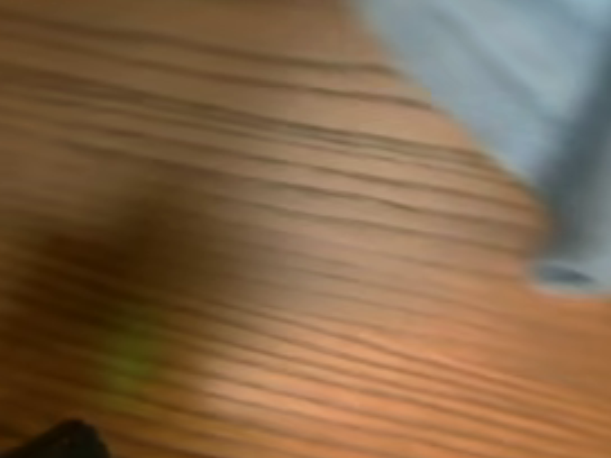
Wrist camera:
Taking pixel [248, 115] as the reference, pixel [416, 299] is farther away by 2.5 cm.
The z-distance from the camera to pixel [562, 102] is 14.1 cm.
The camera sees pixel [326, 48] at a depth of 14.1 cm.
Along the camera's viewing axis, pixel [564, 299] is 17.1 cm out.
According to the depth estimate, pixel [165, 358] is 19.7 cm from the camera.
